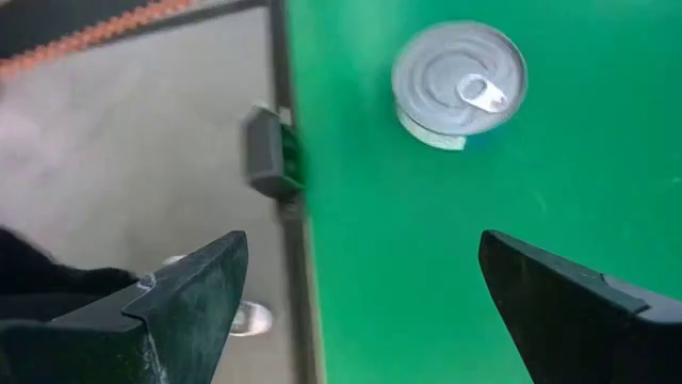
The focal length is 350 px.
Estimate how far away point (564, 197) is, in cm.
23.9
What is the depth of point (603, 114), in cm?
24.8
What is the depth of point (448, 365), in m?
0.227
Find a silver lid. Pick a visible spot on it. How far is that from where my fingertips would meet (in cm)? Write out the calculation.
Where the fingertips would meet: at (374, 251), depth ≈ 10.9 cm
Silver lid: at (460, 65), depth ≈ 24.0 cm
Forward = object depth - fingertip depth = 24.0 - 10.9 = 13.1 cm
Right of the fingertips ≈ 7.3 cm
Down from the fingertips ≈ -10.6 cm
Straight-line distance = √(forward² + right² + down²) = √(13.1² + 7.3² + (-10.6)²) = 18.4 cm
